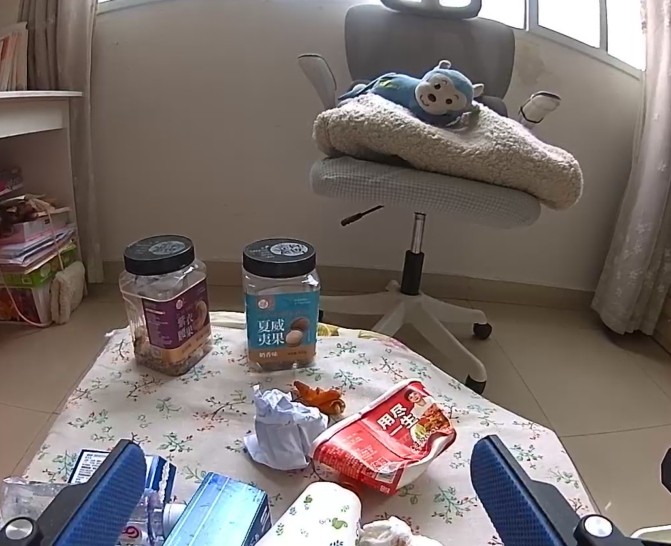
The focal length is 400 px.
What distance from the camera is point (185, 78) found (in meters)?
1.174

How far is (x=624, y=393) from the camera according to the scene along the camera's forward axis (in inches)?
38.11

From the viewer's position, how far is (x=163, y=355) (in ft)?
1.590

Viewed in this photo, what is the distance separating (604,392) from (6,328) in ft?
6.370

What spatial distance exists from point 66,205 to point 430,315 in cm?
124.6

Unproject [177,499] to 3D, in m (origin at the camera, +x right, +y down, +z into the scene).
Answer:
(-0.148, 0.209, 0.314)

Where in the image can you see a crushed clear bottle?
(23, 497)

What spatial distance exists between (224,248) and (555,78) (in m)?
1.399

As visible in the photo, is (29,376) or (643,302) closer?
(29,376)

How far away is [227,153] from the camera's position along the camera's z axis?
1280 mm

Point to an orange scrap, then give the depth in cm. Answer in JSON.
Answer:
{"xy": [317, 396], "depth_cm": 45.7}

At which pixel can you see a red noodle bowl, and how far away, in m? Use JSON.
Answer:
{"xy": [386, 439], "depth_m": 0.362}

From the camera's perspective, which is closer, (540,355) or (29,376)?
(29,376)

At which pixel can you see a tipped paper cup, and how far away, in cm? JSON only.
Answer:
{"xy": [314, 537], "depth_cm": 24.6}

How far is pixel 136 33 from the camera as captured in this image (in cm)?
109.5

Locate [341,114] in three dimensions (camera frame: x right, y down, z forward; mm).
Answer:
(15, -318, 761)

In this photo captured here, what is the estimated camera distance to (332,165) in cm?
77.8

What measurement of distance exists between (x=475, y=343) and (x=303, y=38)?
1113 mm

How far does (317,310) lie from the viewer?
0.515 m

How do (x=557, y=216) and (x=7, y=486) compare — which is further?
(x=557, y=216)

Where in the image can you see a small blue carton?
[89,465]

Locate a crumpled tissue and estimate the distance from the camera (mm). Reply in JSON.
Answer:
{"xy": [402, 543], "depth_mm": 263}

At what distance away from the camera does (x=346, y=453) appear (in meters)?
0.329
